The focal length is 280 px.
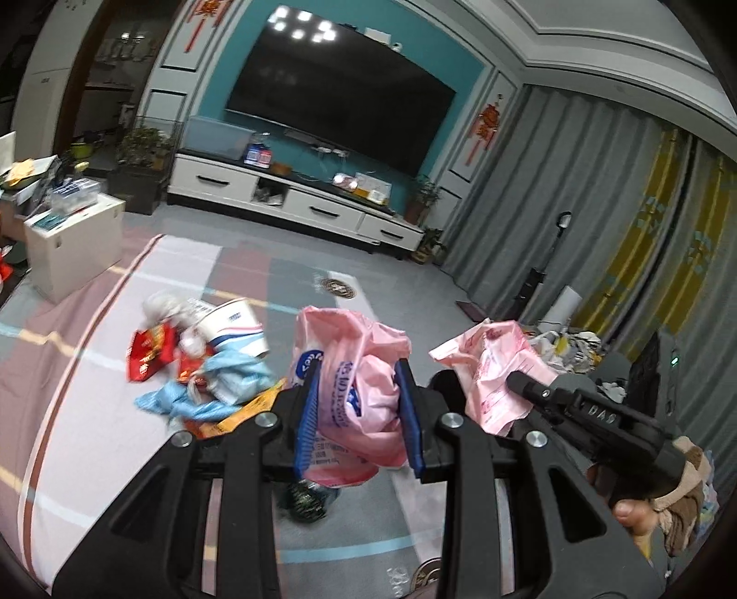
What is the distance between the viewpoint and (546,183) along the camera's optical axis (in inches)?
74.75

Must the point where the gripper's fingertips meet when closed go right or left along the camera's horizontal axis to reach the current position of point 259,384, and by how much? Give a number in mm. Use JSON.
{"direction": "left", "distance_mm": 112}

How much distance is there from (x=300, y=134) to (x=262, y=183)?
49.6cm

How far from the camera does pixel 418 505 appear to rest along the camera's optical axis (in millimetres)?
284

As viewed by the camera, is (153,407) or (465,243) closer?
(153,407)

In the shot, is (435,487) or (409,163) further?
(409,163)

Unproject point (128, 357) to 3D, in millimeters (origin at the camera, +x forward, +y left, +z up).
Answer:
(262, 286, -76)

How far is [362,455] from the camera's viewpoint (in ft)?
0.350

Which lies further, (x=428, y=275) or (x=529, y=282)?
(x=428, y=275)

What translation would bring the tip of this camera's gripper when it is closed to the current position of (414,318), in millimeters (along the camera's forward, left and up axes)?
(1575, -350, -99)

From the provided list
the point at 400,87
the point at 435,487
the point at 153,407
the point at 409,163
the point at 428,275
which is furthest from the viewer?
the point at 428,275

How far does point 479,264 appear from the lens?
8.272 ft

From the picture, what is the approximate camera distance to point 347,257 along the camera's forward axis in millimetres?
2055

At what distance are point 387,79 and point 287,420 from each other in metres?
2.401

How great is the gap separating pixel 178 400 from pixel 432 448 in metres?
0.281

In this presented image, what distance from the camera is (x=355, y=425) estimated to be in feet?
0.320

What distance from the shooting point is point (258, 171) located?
65.63 inches

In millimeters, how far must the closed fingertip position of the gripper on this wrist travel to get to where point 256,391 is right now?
217

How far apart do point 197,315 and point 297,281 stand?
0.945 ft

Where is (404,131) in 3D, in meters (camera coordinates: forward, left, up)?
(2.030, -0.389, 1.365)

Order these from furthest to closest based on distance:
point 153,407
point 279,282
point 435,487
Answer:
point 279,282
point 435,487
point 153,407

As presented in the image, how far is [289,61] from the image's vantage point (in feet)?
4.745

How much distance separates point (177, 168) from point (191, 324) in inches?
66.89

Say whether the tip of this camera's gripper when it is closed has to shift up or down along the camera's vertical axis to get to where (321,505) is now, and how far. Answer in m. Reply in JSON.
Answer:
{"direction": "down", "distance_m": 0.172}

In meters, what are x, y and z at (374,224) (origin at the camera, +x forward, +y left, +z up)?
(2.189, -0.139, 0.569)

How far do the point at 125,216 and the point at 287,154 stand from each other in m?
1.247

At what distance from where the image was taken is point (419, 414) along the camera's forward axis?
0.080m
